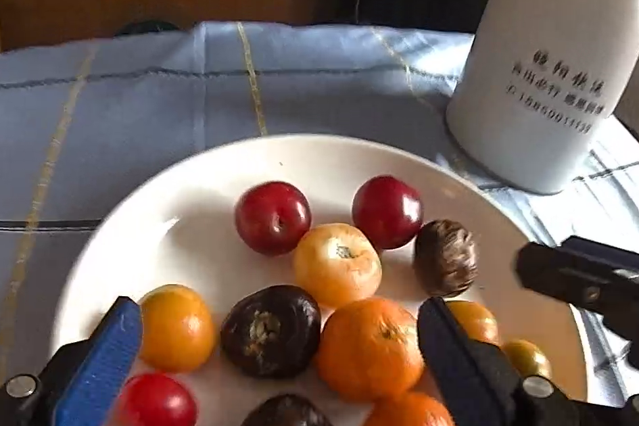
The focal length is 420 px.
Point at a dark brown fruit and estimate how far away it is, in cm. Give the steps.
Position in the image: (272, 330)
Edge pixels: (220, 332), (318, 332)
Span in the image = 318 - 220 = 98 px
True span: about 4.1 cm
Depth = focal length * true span / span in the image = 420 * 4.1 / 98 = 17.6 cm
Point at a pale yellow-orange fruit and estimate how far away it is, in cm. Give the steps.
Position in the image: (337, 263)
Edge pixels: (295, 280), (374, 248)
Span in the image = sqrt((374 - 295)^2 + (280 - 248)^2) = 85 px
True span: about 4.1 cm
Depth = focal length * true span / span in the image = 420 * 4.1 / 85 = 20.3 cm
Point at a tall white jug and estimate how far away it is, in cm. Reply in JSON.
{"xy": [568, 19], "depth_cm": 21.4}
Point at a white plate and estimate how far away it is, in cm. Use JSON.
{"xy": [163, 210], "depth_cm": 21.1}
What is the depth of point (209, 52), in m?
0.383
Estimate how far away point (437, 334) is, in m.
0.099
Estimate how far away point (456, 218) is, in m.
0.239
